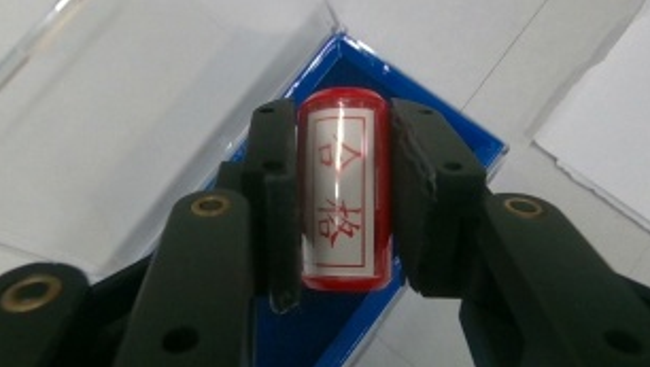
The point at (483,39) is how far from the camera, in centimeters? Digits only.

20.5

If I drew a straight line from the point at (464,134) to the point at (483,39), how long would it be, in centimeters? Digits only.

5.3

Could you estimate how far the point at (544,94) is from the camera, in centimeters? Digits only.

20.0

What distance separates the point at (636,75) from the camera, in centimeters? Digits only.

19.7

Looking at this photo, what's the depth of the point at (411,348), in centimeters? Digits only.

18.1

